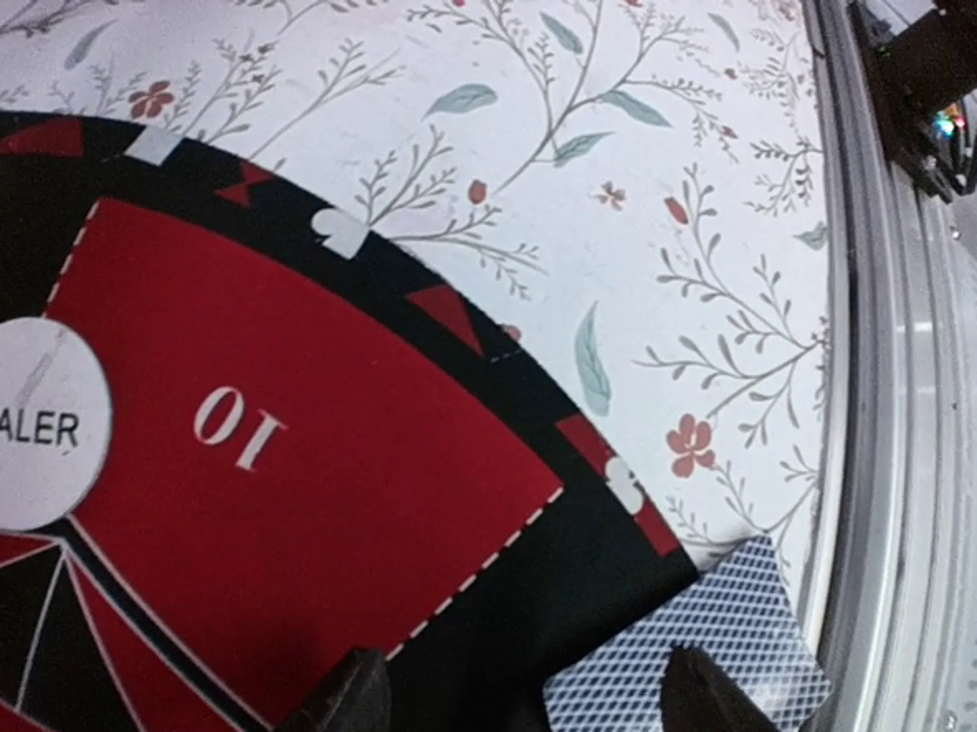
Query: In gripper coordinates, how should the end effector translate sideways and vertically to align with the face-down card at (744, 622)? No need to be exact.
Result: Right 0.06 meters, down 0.03 meters
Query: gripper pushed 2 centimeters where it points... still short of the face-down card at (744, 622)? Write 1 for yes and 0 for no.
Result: 1
